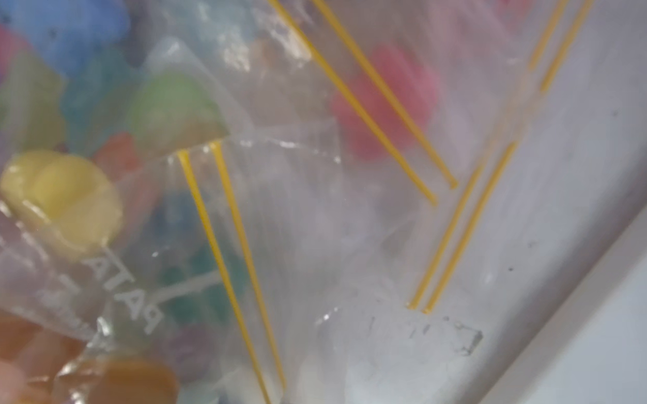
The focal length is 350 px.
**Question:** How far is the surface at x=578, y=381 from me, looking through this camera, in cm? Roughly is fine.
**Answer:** 12

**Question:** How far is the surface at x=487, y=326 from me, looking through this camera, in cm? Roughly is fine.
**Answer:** 11

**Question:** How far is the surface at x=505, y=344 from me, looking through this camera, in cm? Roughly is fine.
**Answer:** 12

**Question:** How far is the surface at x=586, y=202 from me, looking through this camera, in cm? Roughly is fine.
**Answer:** 11

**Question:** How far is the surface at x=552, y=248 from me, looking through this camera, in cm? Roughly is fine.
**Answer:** 11

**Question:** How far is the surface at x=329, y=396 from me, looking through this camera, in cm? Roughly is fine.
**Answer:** 11

